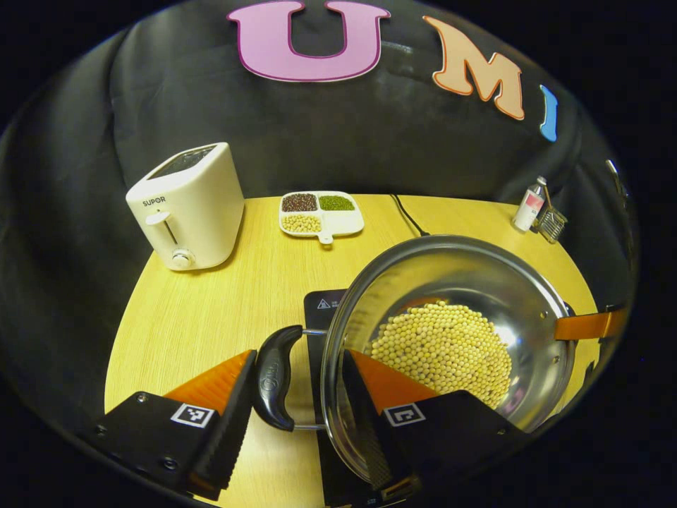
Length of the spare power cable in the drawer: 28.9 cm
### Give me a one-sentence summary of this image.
A gripper holds a metal pot of yellow beans over a wooden table that also has a white appliance and a divided dish, with colorful letters on a black backdrop.

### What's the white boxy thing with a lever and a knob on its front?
A toaster

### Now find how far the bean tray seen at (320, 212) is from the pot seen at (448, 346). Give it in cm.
32.3 cm

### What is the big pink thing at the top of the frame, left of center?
A letter U

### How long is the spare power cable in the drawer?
The spare power cable in the drawer is 28.9 cm long.

